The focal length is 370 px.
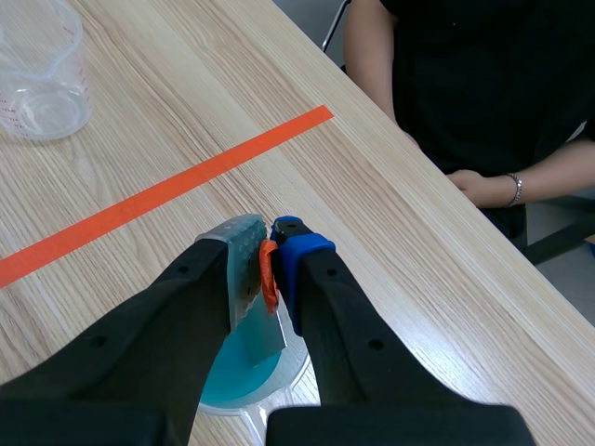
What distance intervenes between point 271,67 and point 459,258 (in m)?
0.301

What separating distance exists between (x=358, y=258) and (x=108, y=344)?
294 mm

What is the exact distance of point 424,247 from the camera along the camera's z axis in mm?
369

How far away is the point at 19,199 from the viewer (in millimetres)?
287

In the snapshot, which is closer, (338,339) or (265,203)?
(338,339)

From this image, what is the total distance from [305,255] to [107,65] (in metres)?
0.375

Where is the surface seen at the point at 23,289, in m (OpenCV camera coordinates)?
(-0.202, 0.049, 0.260)

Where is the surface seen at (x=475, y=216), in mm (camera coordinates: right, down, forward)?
(193, -6, 406)

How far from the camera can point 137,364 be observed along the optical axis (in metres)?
0.064

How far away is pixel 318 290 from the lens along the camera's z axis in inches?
3.34

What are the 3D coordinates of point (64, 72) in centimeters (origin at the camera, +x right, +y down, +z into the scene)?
(-17.1, -10.7, 25.7)

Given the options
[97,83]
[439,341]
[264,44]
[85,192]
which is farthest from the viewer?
[264,44]

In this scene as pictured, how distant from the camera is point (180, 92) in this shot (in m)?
0.376

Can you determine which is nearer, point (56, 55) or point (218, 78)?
point (56, 55)

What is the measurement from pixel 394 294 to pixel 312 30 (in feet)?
2.465

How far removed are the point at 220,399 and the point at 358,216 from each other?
0.682 feet

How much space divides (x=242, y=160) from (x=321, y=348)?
0.296 meters

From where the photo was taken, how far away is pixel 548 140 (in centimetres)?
54.6

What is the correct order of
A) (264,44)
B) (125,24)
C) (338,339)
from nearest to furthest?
(338,339)
(125,24)
(264,44)

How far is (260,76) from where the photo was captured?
0.416 m

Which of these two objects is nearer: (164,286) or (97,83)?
(164,286)

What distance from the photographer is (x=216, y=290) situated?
0.313 feet

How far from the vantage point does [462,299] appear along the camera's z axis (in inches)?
13.91
